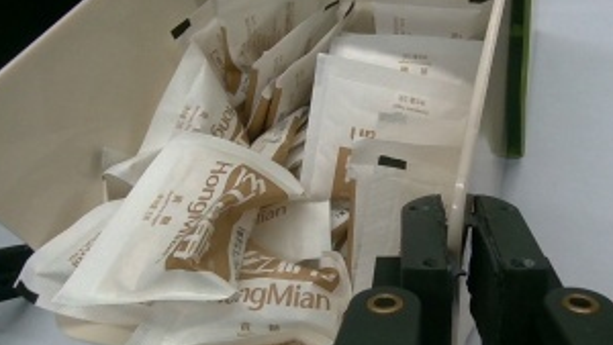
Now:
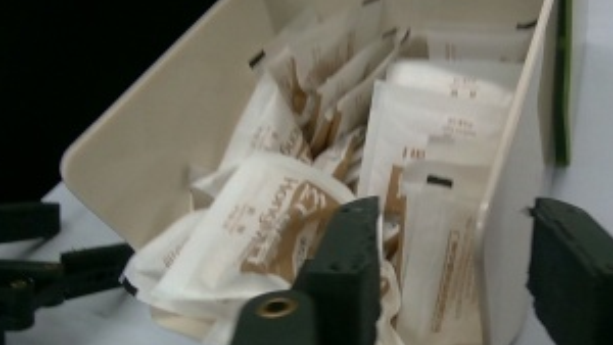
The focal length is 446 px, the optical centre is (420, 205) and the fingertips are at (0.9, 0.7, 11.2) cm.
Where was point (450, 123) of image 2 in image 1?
[401, 101]
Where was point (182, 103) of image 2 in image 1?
[88, 77]
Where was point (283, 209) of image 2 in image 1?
[216, 197]
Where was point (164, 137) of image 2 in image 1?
[66, 117]
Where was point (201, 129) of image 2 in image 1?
[115, 109]
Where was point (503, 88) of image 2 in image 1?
[457, 65]
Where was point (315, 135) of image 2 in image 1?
[252, 116]
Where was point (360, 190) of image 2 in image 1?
[304, 175]
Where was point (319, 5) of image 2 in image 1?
out of view
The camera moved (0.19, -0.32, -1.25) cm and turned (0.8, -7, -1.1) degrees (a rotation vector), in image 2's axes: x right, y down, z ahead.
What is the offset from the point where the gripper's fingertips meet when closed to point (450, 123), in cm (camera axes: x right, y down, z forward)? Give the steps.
Same point in image 1: (401, 101)
Lens distortion: small
With the camera's turn undone = (401, 101) rotated by (-0.8, 7, 1.1) degrees = (457, 107)
Shift in y = 107 - 123 = -16 px
Pixels from centre = 107 - 205 = -98 px
Depth = (focal length · move down - pixels from centre · move ahead) / shift = (446 · (-0.32) - (-98) · (-1.25)) / (-16) = (-142.72 - 122.5) / (-16) = -265.22 / (-16) = 16.6 cm
Right of the camera = (x - centre x) · depth / focal length = (450 - 420) · 16.6 / 446 = 1.1 cm
Down from the camera = (y - centre y) · depth / focal length = (123 - 205) · 16.6 / 446 = -3.1 cm
From the fingertips = (right, down, depth) - fingertips = (1.1, -3.1, 16.6) - (0.9, 0.7, 11.2) = (0.2, -3.8, 5.4) cm
If I closed now, would that point be between the fingertips? no
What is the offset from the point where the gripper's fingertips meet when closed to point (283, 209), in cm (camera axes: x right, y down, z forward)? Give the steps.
Same point in image 1: (216, 197)
Lens distortion: small
With the camera's turn undone = (216, 197) rotated by (-0.8, 7, 1.1) degrees = (279, 200)
Shift in y = 200 - 209 = -9 px, too small to triangulate
Estimated depth ≈ 14.9 cm
Right of the camera = (x - centre x) · depth / focal length = (283 - 420) · 14.9 / 446 = -4.6 cm
Down from the camera = (y - centre y) · depth / focal length = (209 - 205) · 14.9 / 446 = 0.1 cm
From the fingertips = (right, down, depth) - fingertips = (-4.6, 0.1, 14.9) - (0.9, 0.7, 11.2) = (-5.5, -0.6, 3.7) cm
If I closed now, would that point be between the fingertips? no
